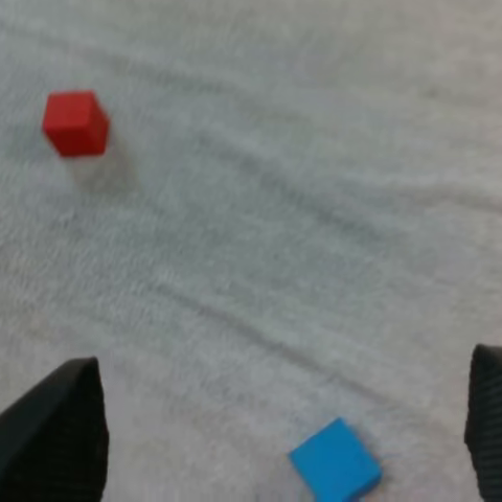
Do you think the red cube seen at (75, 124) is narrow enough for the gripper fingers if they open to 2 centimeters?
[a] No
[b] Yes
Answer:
[a]
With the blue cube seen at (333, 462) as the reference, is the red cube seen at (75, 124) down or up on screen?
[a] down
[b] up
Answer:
[b]
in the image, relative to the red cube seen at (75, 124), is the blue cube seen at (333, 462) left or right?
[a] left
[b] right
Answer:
[b]
